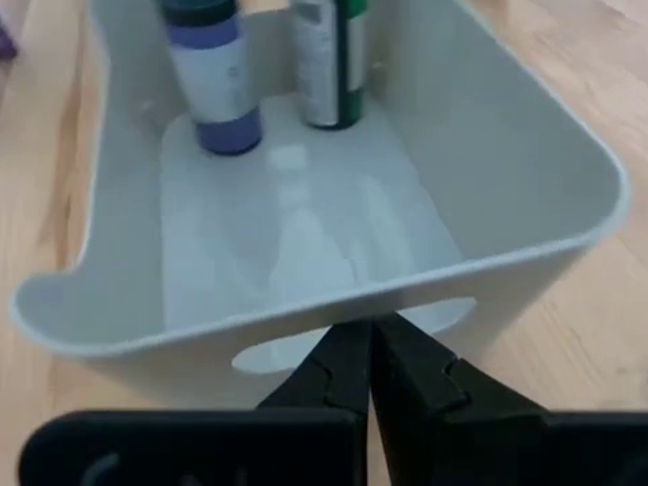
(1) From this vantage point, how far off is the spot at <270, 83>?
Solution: 249 millimetres.
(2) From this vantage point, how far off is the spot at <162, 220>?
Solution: 204 millimetres.
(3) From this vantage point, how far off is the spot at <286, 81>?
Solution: 250 millimetres.
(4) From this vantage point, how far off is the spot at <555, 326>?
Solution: 163 millimetres.
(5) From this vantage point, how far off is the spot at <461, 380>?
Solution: 67 millimetres.
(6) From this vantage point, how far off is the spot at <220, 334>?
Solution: 85 millimetres.
